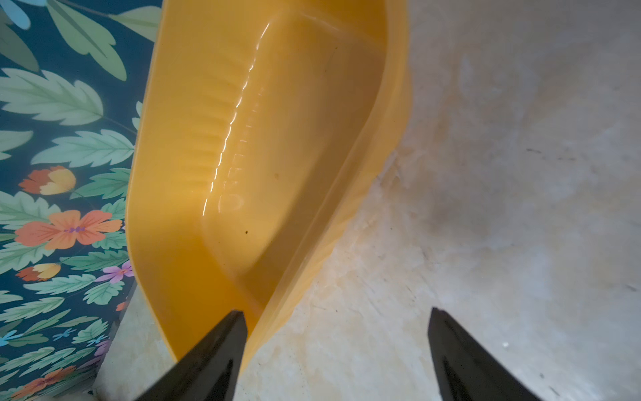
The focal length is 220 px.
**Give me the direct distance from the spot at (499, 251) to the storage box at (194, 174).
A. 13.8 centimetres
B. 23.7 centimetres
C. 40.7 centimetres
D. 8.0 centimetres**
B

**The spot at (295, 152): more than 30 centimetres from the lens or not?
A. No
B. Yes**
A

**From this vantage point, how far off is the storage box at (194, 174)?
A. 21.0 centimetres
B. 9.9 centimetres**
A

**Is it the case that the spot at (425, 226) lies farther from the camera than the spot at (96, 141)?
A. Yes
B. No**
B

